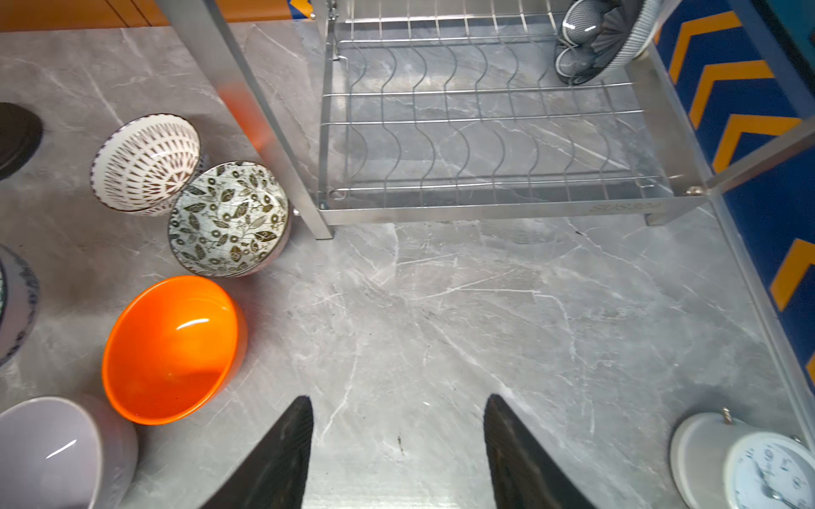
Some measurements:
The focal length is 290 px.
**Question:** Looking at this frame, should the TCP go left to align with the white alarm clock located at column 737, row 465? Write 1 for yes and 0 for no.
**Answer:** 0

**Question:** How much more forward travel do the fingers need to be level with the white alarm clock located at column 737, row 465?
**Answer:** About 2.5 in along the axis.

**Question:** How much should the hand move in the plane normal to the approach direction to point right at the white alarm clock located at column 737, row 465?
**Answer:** Move the gripper 10.0 in to the right and 5.7 in down.

